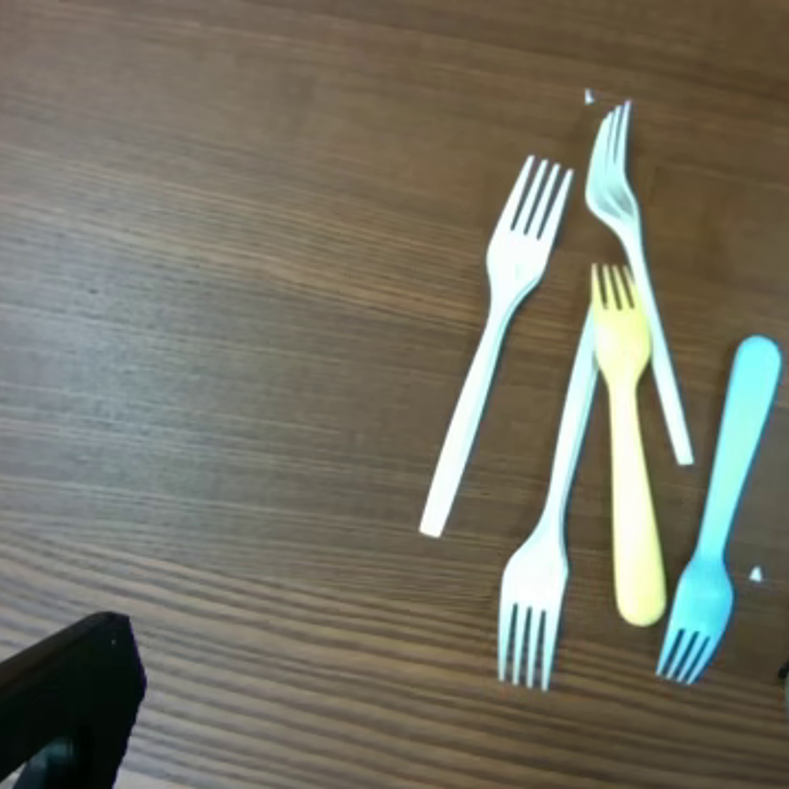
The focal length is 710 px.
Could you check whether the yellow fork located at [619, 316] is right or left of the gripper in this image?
right
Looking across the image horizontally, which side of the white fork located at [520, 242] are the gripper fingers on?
left
